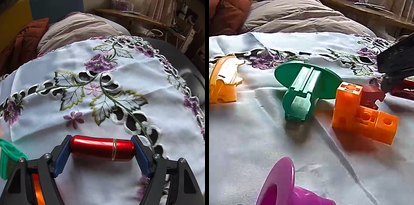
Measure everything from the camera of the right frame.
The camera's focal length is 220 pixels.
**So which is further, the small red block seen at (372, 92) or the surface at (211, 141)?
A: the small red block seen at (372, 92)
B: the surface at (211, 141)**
A

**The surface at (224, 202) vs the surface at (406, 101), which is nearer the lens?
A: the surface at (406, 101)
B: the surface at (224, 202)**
B

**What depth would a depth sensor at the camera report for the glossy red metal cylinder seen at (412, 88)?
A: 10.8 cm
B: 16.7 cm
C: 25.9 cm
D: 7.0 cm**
C

